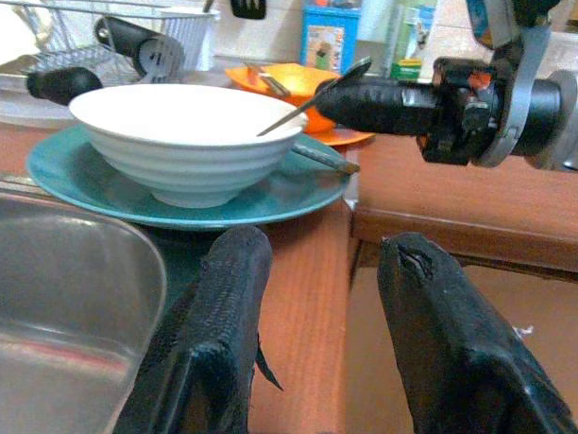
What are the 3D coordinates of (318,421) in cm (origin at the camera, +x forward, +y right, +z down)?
(16.0, 1.2, 8.5)

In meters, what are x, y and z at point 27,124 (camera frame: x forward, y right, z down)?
(0.414, -0.285, -0.101)

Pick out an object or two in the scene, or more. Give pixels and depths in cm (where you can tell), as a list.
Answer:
- bowl (186, 139)
- plate (179, 215)
- spoon handle (309, 101): 24.7 cm

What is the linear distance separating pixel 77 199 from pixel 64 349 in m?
0.194

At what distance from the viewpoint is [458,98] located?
0.220 m

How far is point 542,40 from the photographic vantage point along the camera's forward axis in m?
0.209

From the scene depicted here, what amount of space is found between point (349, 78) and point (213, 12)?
0.498 m

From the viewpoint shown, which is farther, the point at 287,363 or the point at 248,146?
the point at 248,146

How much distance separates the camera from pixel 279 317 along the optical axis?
0.208 meters

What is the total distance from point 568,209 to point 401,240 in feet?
1.248

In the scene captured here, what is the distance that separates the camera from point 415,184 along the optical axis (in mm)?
387

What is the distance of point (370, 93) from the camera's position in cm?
22.9

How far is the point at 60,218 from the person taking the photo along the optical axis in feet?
0.938

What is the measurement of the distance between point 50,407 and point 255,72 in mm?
411

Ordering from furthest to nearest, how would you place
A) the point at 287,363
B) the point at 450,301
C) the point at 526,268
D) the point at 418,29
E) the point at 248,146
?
the point at 418,29
the point at 526,268
the point at 248,146
the point at 287,363
the point at 450,301

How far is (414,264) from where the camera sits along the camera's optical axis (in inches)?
3.31

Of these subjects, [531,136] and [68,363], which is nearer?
[531,136]

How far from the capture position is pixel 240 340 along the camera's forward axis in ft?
0.214
